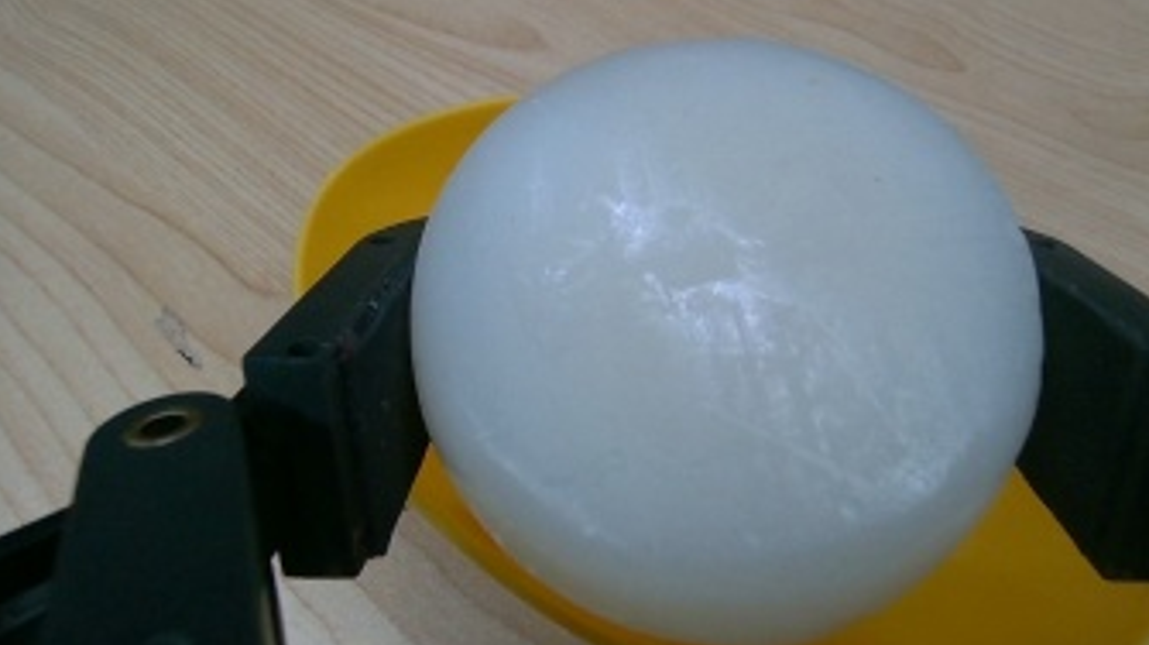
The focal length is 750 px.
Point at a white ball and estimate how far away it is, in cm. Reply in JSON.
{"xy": [728, 303], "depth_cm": 6.8}
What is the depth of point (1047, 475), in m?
0.080
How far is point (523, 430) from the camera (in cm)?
6.7
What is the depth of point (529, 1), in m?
0.214
